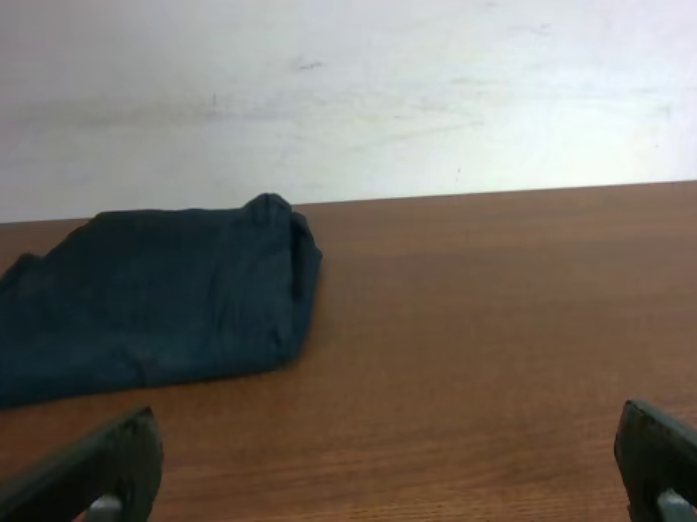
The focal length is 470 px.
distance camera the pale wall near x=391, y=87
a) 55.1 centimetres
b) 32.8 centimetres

a) 55.1 centimetres

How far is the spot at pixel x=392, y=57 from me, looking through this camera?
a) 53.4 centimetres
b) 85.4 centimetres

a) 53.4 centimetres

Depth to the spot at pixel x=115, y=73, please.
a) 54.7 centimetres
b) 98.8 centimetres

a) 54.7 centimetres

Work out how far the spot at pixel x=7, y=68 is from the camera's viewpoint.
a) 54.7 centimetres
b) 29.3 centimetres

a) 54.7 centimetres

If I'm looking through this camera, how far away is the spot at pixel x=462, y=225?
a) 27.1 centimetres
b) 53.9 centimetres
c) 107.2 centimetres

b) 53.9 centimetres

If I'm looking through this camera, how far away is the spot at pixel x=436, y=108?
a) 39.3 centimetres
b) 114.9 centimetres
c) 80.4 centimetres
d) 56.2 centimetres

d) 56.2 centimetres

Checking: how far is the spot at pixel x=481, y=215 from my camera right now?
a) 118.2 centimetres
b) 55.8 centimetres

b) 55.8 centimetres

